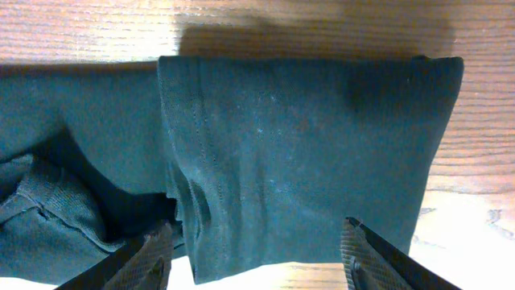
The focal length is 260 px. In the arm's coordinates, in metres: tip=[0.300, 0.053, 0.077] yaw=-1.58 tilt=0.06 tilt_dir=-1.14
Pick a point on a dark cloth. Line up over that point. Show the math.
Dark cloth: pixel (285, 144)
Where the gripper would land: (249, 162)
Gap right in the picture ≈ 0.020 m
Gap up in the picture ≈ 0.011 m
Picture right, in the arm's axes = (cos(yaw), sin(yaw)) = (cos(-1.58), sin(-1.58)) = (-0.009, -1.000)
Picture up, in the arm's axes = (-sin(yaw), cos(yaw)) = (1.000, -0.009)
Move = gap right · picture right + gap up · picture up = 0.020 · (-0.009, -1.000) + 0.011 · (1.000, -0.009) = (0.011, -0.020) m
New position = tip + move = (0.300, 0.053) + (0.011, -0.020) = (0.311, 0.033) m
Length of the move = √(0.011² + (-0.020)²) = 0.023 m
Lined up already (within 0.02 m)? 0.023 ≥ 0.02, so no
